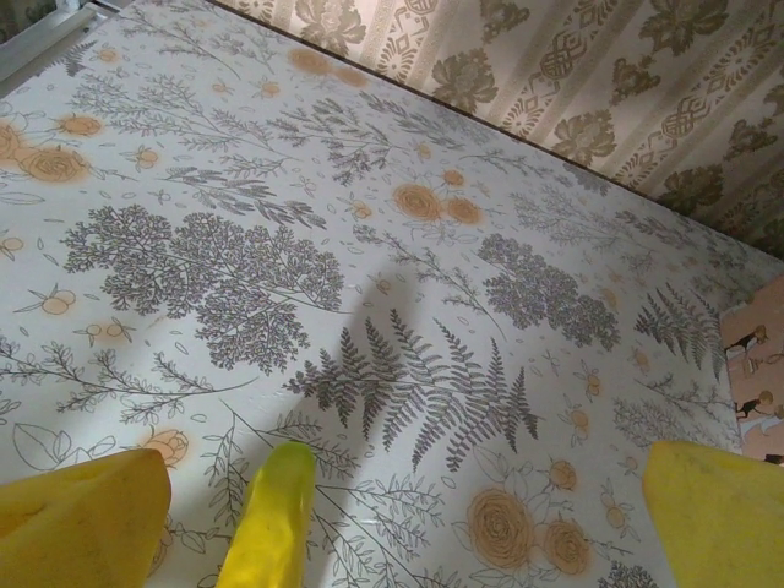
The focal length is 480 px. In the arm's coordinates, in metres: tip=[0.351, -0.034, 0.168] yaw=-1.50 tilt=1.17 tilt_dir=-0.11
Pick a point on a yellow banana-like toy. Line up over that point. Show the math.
Yellow banana-like toy: pixel (276, 516)
Where the gripper would land: (303, 557)
Error right in the picture ≈ -0.011 m
Error up in the picture ≈ 0.013 m
Picture right, in the arm's axes = (cos(yaw), sin(yaw)) = (cos(-1.50), sin(-1.50)) = (0.071, -0.997)
Picture up, in the arm's axes = (-sin(yaw), cos(yaw)) = (0.997, 0.071)
Move = error right × picture right + error up × picture up = -0.011 × (0.071, -0.997) + 0.013 × (0.997, 0.071) = (0.012, 0.012) m
New position = tip + move = (0.351, -0.034) + (0.012, 0.012) = (0.363, -0.022) m
Distance to move = √(0.012² + 0.012²) = 0.017 m
Lined up before the move (within 0.02 m)? 0.017 < 0.02, so yes
